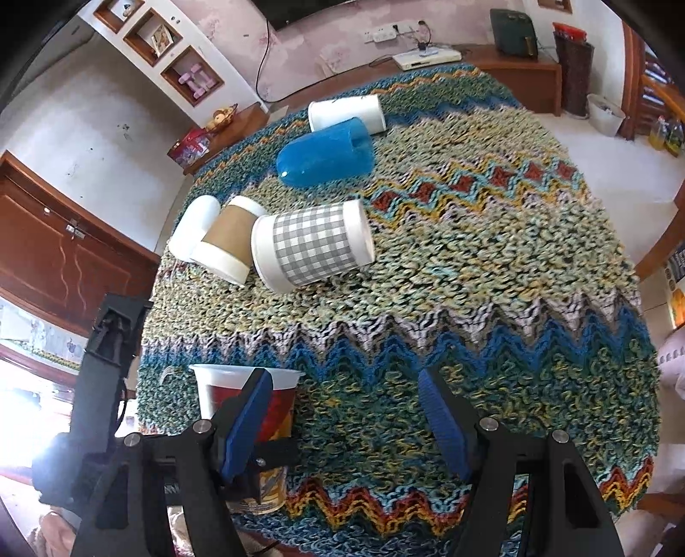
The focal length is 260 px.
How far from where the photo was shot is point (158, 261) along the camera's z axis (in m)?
1.900

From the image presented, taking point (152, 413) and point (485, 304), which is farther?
point (152, 413)

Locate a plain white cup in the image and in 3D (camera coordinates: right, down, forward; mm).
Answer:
[192, 226], at (-214, -105, 312)

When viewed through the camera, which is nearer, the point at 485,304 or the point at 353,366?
the point at 485,304

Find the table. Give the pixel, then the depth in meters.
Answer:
[492,266], 0.182 meters

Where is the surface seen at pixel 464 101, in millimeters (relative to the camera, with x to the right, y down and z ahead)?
(164, -279, 260)

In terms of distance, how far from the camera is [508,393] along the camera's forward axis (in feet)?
0.481

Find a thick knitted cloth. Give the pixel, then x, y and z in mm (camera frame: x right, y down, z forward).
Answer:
[513,342], at (118, 29, 158)

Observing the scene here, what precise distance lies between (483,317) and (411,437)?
10.0cm

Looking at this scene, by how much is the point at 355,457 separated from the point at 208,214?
358mm

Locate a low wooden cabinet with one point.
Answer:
[505, 64]

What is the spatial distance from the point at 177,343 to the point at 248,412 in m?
0.310

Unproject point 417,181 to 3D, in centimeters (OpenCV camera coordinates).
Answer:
(7.1, -12.1, 23.9)

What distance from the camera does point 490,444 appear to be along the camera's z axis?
2.47 inches

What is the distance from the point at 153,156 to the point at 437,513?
3070 millimetres

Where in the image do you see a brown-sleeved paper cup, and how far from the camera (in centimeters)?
(228, 239), 24.0 centimeters

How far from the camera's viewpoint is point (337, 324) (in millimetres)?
222

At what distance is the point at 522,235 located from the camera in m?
0.178

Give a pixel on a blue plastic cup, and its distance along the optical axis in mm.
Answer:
(325, 152), 241 mm

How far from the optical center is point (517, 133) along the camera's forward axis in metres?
0.208

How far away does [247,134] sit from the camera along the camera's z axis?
3.593 ft

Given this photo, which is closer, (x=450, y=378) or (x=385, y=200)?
(x=450, y=378)

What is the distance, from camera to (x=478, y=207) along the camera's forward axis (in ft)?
0.670
